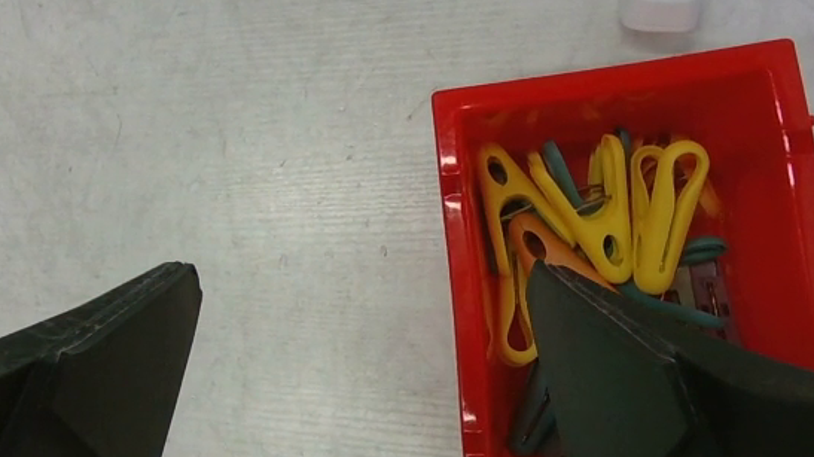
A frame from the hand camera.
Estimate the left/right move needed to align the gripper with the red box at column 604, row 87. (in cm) 8.5 centimeters to the right.
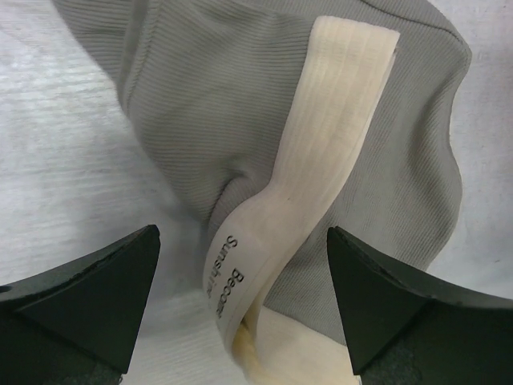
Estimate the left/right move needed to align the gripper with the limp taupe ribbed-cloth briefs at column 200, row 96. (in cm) 1.8 centimeters to the left.
